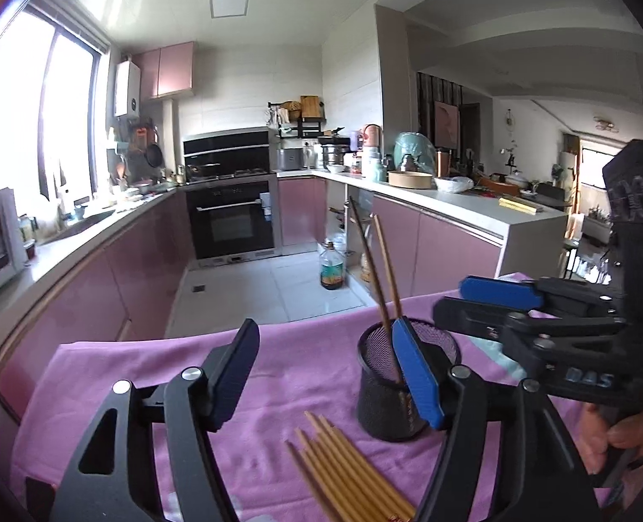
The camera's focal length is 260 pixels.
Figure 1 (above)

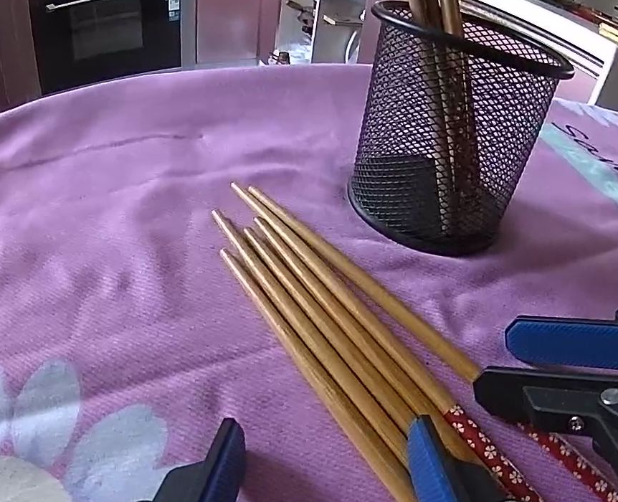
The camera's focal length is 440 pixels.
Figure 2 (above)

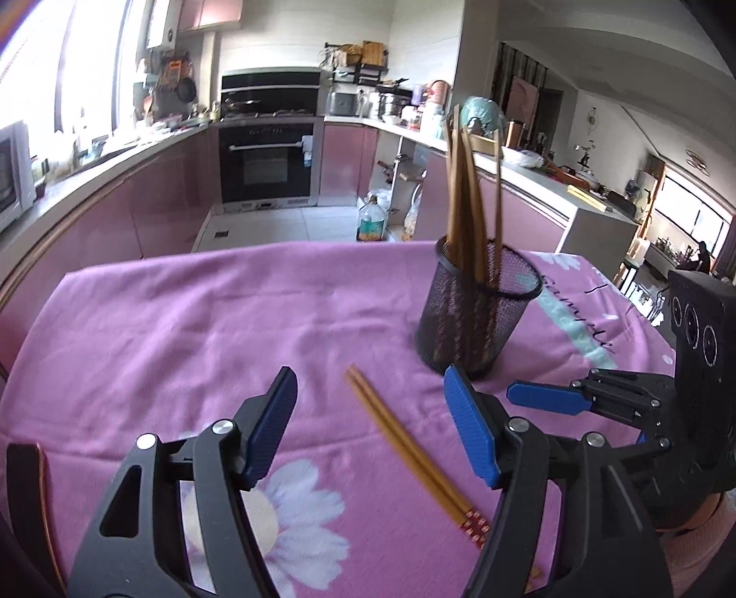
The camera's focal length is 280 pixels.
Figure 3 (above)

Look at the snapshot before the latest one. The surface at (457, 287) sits 0.17 meters from the camera.
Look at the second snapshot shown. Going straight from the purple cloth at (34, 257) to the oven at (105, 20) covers 2.11 meters.
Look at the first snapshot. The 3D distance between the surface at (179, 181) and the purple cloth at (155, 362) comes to 2.33 meters.
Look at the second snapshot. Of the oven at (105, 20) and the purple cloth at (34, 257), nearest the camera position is the purple cloth.
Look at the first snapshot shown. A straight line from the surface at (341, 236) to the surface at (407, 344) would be 1.78 meters long.
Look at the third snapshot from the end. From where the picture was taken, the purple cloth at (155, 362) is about 0.27 meters away.
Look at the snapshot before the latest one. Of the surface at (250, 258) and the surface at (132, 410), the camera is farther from the surface at (250, 258).
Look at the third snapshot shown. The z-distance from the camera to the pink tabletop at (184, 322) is 0.22 meters.
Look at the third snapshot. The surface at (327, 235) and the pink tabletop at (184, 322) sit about 1.72 meters from each other.
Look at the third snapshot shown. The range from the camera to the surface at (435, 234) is 1.28 meters.
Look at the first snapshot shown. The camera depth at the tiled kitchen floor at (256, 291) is 1.85 meters.
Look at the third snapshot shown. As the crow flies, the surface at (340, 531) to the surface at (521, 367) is 0.21 meters.
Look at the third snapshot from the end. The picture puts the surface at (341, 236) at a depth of 1.87 meters.
